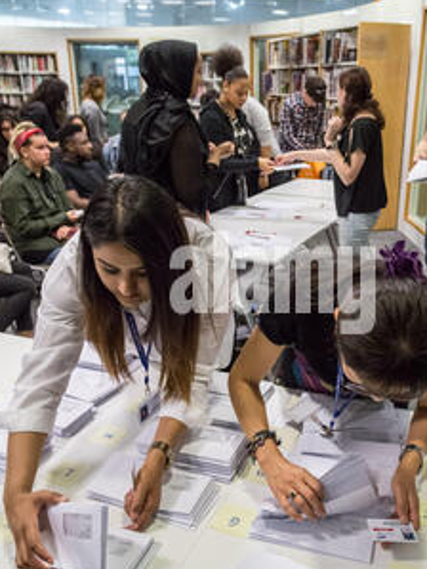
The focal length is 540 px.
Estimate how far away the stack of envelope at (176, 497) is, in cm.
115.3
